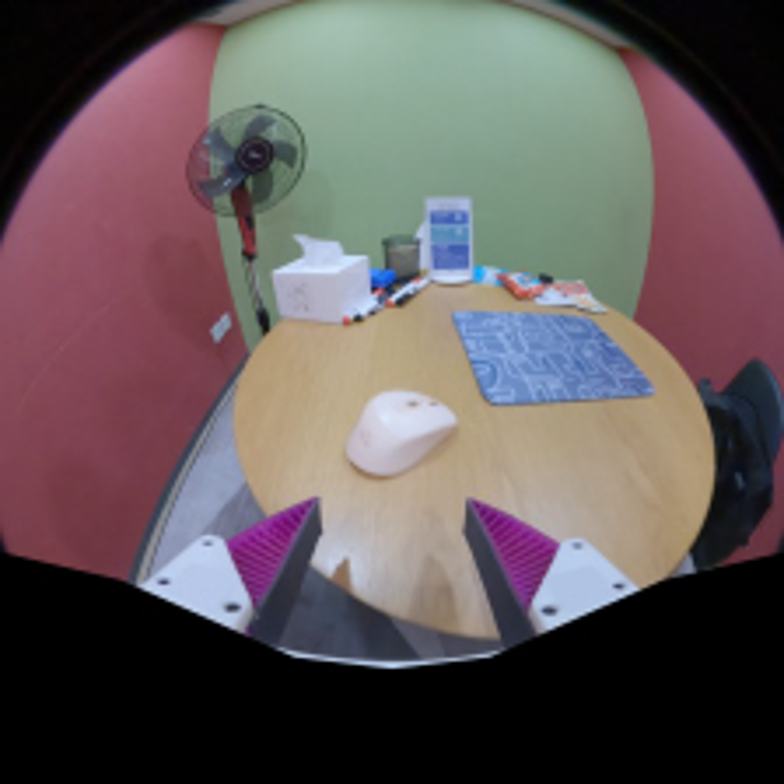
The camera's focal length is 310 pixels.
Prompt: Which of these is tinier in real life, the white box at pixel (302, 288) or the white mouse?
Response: white mouse

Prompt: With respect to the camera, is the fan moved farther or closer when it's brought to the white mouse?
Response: closer

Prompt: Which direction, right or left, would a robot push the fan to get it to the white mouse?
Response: right

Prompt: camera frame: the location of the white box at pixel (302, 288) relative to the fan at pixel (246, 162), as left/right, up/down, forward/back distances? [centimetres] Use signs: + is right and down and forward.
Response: (+30.6, +54.5, -17.8)

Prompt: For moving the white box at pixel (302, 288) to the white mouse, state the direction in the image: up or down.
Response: down

